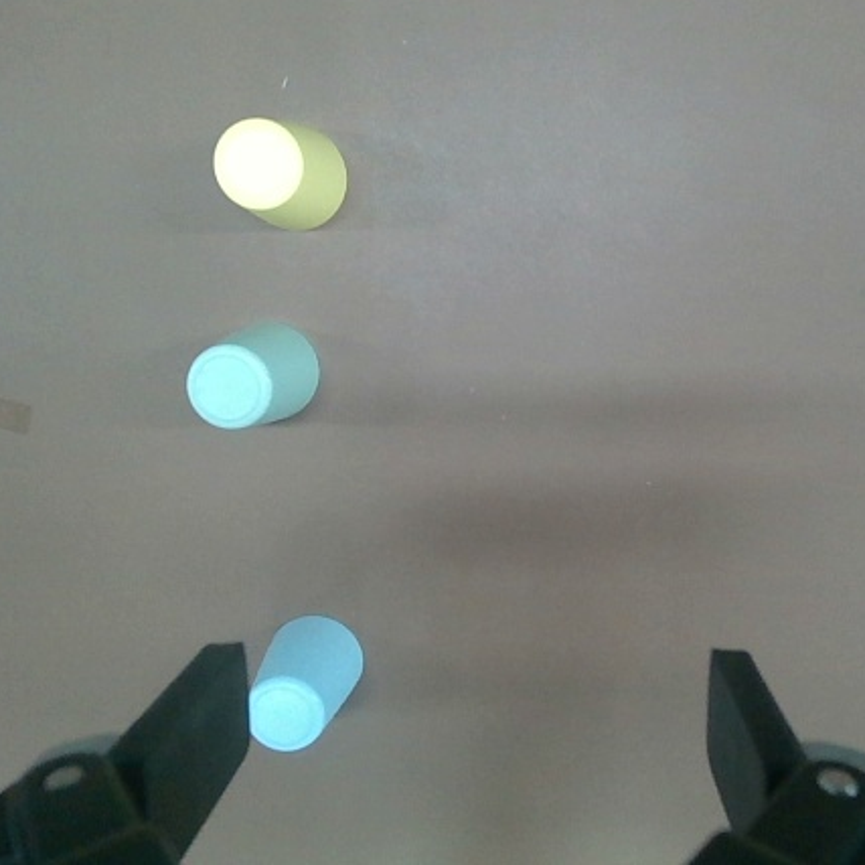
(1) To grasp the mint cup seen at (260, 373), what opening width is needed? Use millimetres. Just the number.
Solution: 65
